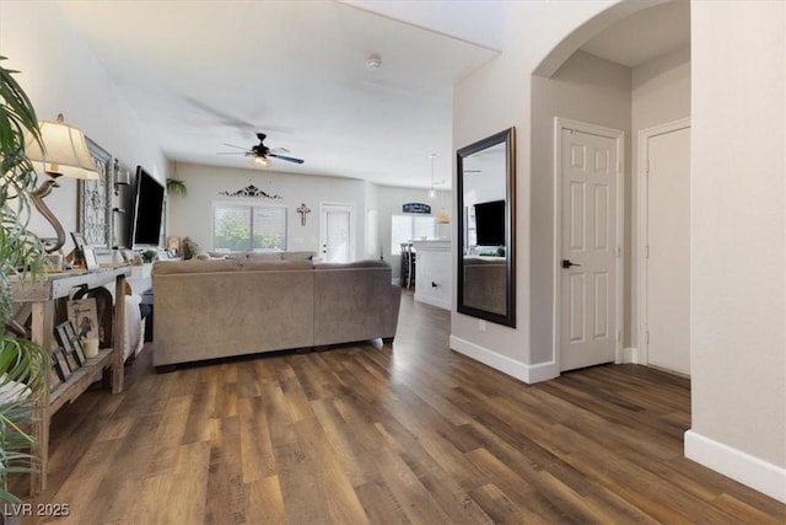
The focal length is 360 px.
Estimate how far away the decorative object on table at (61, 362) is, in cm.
190.4
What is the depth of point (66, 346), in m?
2.027
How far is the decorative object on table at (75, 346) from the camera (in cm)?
210.4
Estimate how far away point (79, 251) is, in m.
2.223
